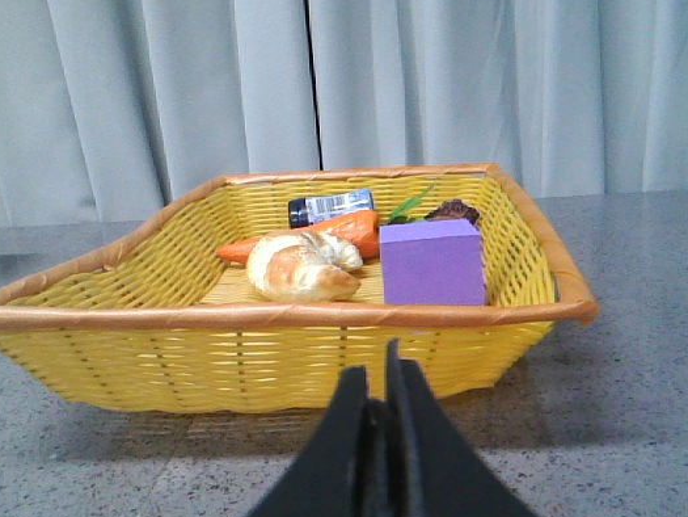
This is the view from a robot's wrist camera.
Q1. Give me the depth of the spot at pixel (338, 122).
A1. 75.2 cm

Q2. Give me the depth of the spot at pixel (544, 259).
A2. 34.7 cm

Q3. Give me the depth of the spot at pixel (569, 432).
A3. 31.1 cm

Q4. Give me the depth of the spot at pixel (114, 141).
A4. 78.1 cm

